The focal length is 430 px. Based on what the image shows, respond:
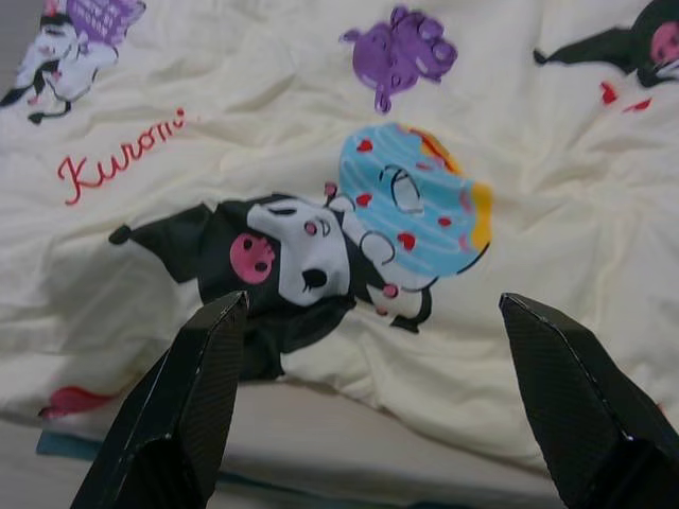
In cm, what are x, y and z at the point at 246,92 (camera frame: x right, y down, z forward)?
(-8.9, -14.9, 41.4)

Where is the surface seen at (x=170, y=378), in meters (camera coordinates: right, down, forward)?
(-0.029, 0.022, 0.073)

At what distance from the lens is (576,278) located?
0.33 meters

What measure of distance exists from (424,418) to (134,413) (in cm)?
27.7

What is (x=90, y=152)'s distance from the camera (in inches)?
15.83

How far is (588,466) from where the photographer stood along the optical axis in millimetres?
72

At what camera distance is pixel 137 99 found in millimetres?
421

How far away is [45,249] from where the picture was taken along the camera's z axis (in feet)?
1.23

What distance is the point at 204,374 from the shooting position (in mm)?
76

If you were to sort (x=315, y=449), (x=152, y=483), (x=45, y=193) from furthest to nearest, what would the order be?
(x=45, y=193)
(x=315, y=449)
(x=152, y=483)

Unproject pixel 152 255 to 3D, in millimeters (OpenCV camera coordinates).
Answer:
(-146, 4, 338)

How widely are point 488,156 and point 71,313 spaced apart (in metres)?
0.38

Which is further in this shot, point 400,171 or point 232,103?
point 232,103

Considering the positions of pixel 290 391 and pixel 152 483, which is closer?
pixel 152 483

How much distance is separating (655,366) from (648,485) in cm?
29.7

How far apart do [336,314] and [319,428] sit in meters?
0.09

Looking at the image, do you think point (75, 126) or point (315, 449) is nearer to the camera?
point (315, 449)

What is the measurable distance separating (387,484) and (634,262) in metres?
0.25

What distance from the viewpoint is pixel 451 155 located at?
0.36 meters

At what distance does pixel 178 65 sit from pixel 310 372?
0.33 m

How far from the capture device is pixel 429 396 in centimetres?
31.8

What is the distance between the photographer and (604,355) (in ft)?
0.26

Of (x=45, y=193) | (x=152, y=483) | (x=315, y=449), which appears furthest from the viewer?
(x=45, y=193)
